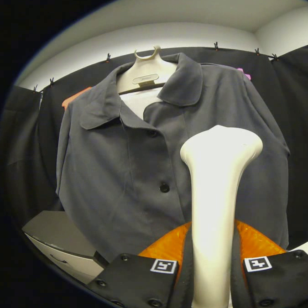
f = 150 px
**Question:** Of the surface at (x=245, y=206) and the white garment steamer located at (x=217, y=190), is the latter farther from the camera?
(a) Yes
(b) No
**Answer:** (b)

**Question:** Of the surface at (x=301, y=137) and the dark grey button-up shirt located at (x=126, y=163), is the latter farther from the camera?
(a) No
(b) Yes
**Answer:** (a)

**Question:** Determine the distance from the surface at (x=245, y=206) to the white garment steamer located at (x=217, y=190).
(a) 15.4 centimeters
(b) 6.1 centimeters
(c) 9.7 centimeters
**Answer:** (a)

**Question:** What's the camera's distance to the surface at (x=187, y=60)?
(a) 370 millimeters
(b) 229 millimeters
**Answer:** (b)

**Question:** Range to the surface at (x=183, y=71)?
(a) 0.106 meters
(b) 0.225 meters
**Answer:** (b)

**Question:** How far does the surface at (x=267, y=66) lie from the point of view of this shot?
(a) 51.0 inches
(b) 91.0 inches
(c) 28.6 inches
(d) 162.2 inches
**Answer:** (c)

